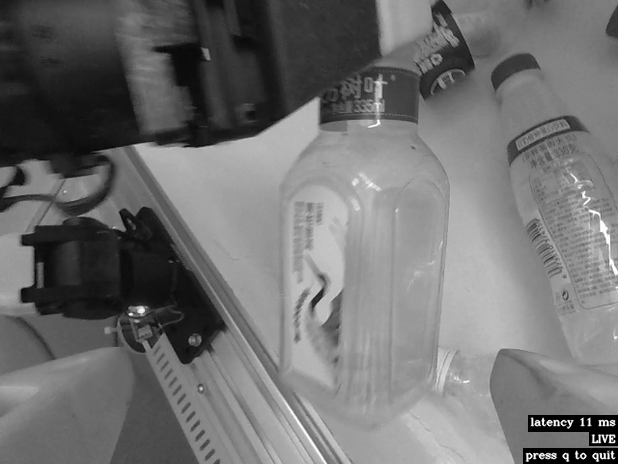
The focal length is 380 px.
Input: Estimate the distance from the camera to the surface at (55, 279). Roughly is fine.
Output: 31cm
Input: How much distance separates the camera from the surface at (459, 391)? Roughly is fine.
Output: 27cm
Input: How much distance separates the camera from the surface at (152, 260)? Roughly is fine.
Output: 39cm
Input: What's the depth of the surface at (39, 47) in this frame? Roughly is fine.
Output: 11cm
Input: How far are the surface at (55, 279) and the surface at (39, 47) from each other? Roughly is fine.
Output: 26cm
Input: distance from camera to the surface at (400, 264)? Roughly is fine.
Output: 13cm
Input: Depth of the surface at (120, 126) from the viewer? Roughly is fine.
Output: 12cm
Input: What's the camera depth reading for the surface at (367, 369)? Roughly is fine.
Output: 13cm
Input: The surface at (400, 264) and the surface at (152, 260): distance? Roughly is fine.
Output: 33cm
